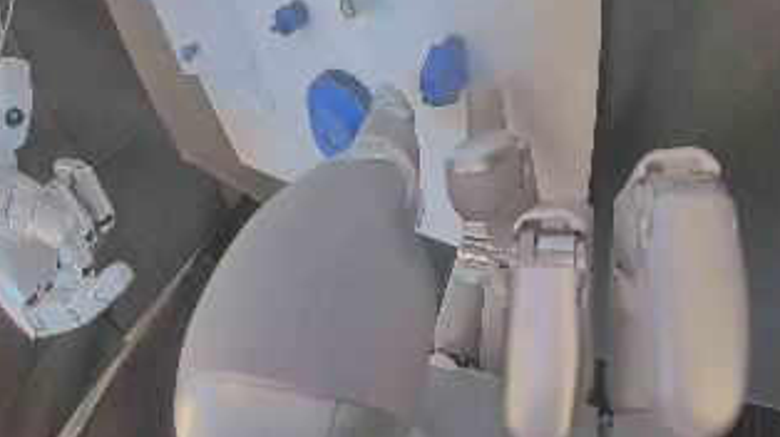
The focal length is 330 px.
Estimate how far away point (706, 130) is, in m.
0.101
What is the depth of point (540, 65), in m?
0.124
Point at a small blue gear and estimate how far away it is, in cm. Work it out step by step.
Pixel: (339, 105)
Edge pixels: (315, 142), (351, 76)
Apparent size = √((351 − 315)² + (142 − 76)²) = 75 px
Real size ≈ 4.4 cm
Distance = focal length × real size / apparent size = 330 × 4.4 / 75 = 19.4 cm
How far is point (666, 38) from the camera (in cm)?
9.6
